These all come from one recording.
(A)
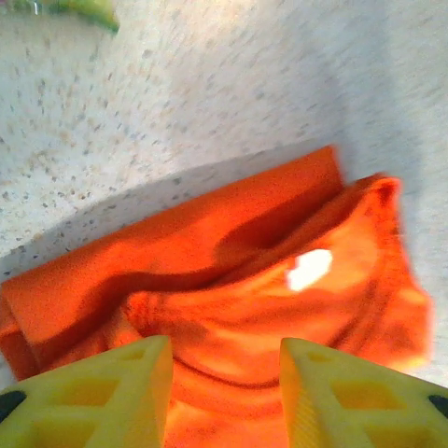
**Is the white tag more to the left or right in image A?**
right

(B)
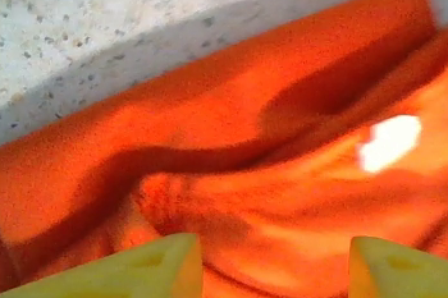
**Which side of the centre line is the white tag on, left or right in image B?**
right

